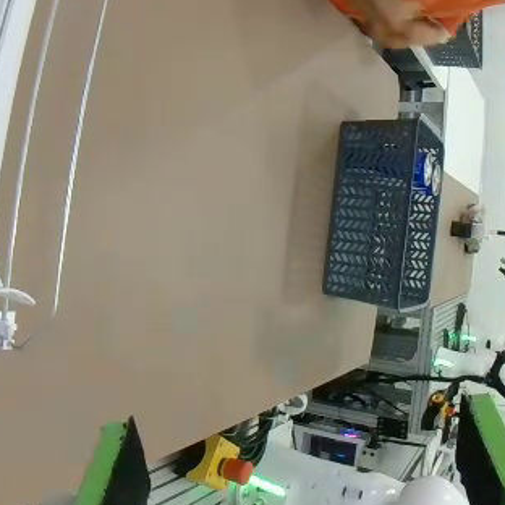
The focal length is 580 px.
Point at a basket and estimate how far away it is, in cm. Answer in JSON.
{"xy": [384, 217], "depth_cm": 85.9}
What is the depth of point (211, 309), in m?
0.63
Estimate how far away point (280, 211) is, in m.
0.75
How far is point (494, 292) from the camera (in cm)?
418.9
